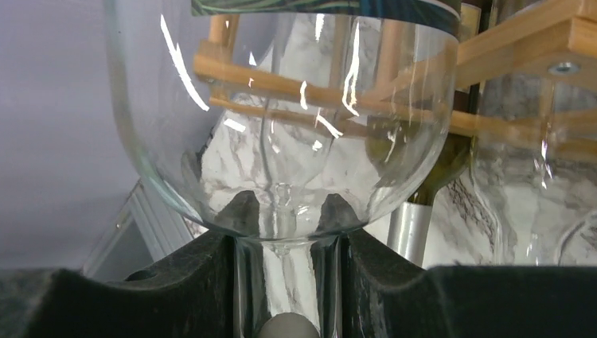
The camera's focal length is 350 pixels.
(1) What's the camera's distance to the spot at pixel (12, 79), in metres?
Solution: 0.364
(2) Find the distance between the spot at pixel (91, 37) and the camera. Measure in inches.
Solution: 14.9
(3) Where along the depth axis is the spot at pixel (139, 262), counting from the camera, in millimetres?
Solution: 568
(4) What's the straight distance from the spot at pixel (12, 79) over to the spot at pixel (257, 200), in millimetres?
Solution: 409
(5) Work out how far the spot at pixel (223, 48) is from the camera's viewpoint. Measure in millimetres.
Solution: 84
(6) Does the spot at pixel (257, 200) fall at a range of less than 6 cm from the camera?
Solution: no
